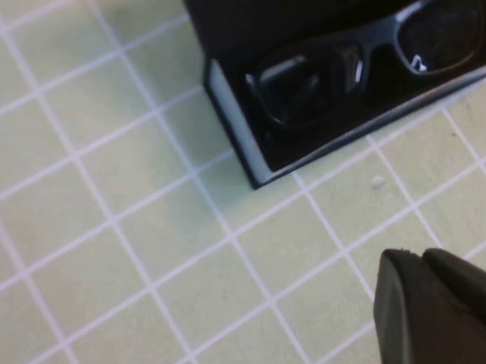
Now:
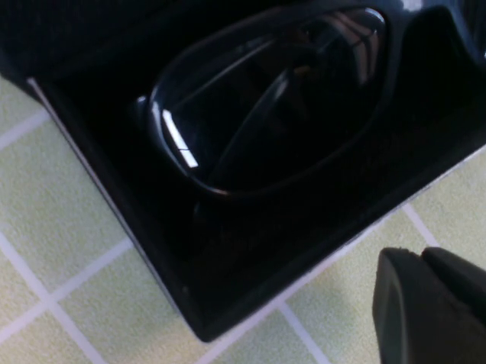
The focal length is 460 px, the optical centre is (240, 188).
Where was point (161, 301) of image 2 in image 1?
[246, 182]
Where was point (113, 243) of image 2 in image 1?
[225, 150]
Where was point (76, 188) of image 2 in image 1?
[211, 122]
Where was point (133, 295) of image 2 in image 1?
[232, 177]
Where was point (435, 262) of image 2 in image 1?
on the gripper
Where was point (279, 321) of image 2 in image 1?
[304, 201]
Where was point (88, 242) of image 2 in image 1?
[214, 148]
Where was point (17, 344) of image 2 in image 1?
[176, 191]
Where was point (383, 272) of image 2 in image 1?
on the gripper
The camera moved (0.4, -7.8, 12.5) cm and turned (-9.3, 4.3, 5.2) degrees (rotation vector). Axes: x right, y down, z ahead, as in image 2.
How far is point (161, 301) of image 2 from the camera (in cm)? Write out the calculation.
Same point in image 1: (246, 182)
Lens distortion: small
Without the rotation = (246, 182) rotated by (9.3, -4.3, -5.2) degrees = (207, 108)
Shift in y = 108 - 301 = -193 px
Pixels from centre = 108 - 188 = -80 px
Depth = (focal length * move down - pixels from centre * move ahead) / shift = (460 * (-7.8) - (-80) * 12.5) / (-193) = (-3588 - (-1000)) / (-193) = -2588 / (-193) = 13.4 cm
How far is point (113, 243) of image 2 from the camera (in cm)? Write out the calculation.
Same point in image 1: (225, 150)
Lens distortion: small
Without the rotation = (225, 150) rotated by (9.3, -4.3, -5.2) degrees = (182, 76)
Shift in y = 76 - 243 = -167 px
Pixels from centre = 76 - 188 = -112 px
Depth = (focal length * move down - pixels from centre * move ahead) / shift = (460 * (-7.8) - (-112) * 12.5) / (-167) = (-3588 - (-1400)) / (-167) = -2188 / (-167) = 13.1 cm
